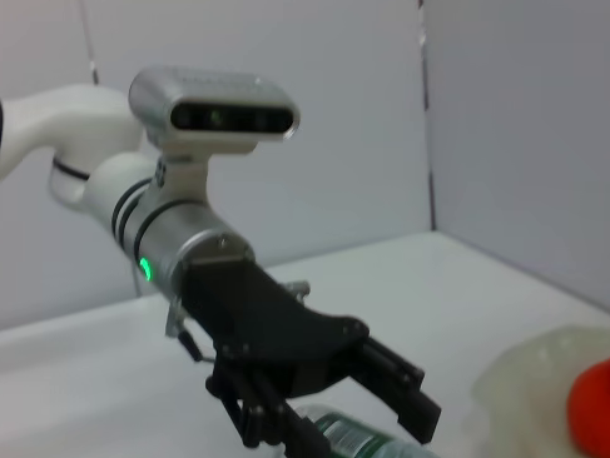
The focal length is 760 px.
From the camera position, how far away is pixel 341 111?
0.976m

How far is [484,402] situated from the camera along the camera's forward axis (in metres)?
0.522

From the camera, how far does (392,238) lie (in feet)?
3.423

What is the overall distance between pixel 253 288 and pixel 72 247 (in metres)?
0.557

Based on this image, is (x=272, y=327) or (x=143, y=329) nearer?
(x=272, y=327)

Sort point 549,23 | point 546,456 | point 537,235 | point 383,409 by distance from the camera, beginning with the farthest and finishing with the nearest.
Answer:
point 537,235
point 549,23
point 383,409
point 546,456

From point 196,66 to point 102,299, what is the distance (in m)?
0.309

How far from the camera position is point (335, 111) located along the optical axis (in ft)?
3.194

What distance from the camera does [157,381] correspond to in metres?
0.724

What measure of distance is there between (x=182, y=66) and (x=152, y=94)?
506 mm

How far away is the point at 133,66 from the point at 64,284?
0.903 ft

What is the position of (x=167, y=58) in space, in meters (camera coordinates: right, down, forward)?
(-0.162, -0.201, 0.894)

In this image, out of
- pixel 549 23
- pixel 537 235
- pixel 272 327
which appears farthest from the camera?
pixel 537 235

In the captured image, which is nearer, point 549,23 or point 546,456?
point 546,456

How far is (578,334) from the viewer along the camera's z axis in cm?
59.7

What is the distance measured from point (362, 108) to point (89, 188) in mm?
535

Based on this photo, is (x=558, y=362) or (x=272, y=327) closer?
(x=272, y=327)

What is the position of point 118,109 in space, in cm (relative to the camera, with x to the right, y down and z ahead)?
(-12.7, -8.2, 51.9)

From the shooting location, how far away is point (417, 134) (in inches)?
40.01

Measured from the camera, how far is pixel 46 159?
0.877m

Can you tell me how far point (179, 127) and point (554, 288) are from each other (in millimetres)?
544

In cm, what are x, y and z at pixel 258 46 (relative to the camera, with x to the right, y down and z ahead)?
(-5.6, -22.0, 92.2)

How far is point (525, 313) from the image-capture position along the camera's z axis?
769mm
